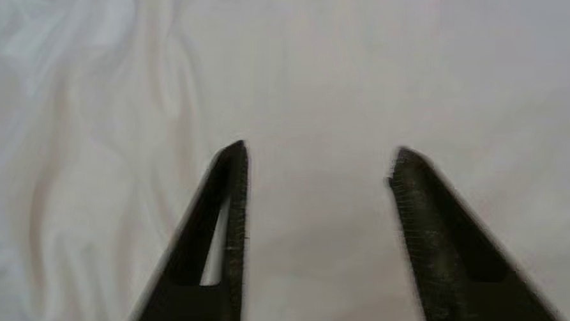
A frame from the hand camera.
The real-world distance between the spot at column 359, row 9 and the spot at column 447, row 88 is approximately 0.079 meters.
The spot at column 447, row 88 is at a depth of 0.234 meters.
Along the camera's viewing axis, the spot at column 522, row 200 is 0.227 meters out.
